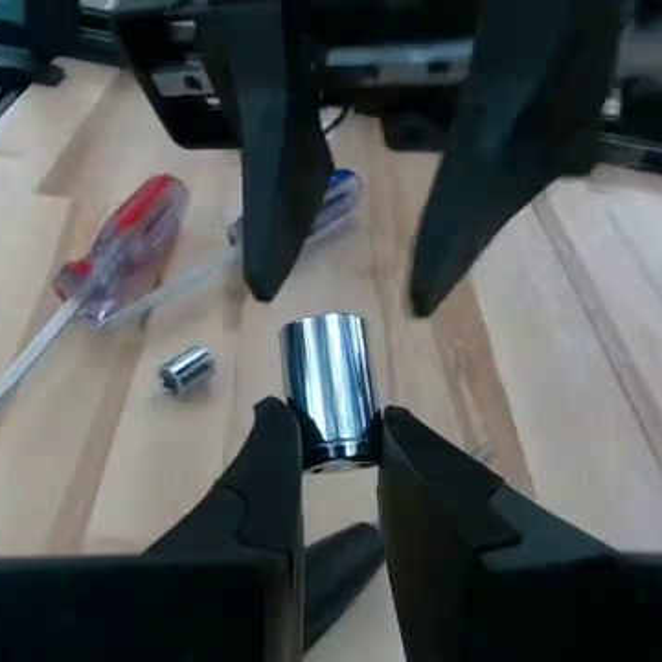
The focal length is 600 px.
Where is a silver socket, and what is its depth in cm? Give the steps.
Location: (326, 383)
Opposite edges: (318, 315), (342, 460)
Span in the image = sqrt((342 - 318)^2 + (460 - 315)^2) = 147 px
Actual span: about 2.7 cm
Distance from the camera = focal length * actual span / span in the image = 600 * 2.7 / 147 = 11.0 cm
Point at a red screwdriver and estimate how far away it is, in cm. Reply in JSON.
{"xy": [120, 243], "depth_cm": 29.0}
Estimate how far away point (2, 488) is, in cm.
21.3
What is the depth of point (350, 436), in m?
0.100
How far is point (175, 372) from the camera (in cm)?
25.2
